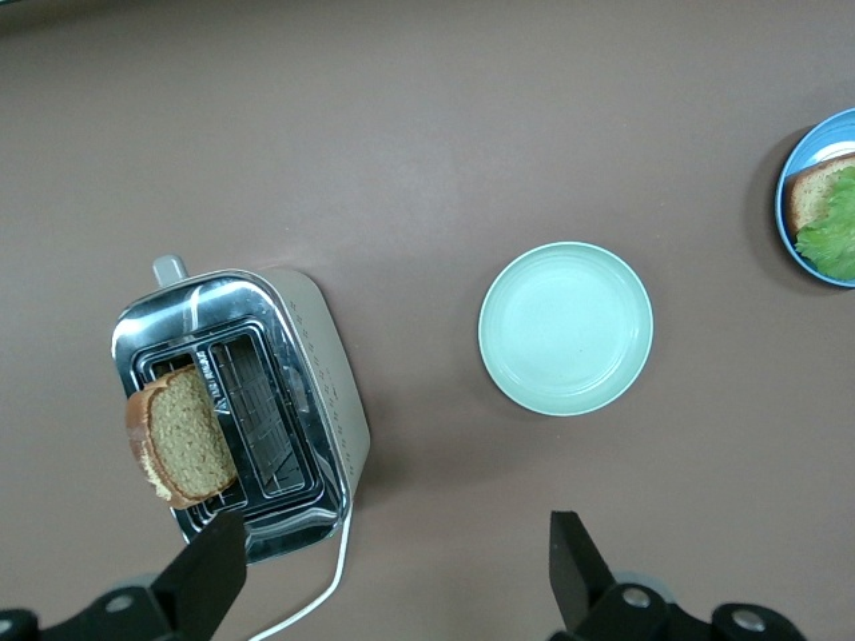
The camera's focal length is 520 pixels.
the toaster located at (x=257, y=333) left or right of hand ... left
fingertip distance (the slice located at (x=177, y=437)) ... 30.6 centimetres
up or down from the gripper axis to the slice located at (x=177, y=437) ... down
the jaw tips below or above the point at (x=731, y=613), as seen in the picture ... above
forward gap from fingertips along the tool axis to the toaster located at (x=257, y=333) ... 26.1 centimetres
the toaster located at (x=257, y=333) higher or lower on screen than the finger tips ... higher
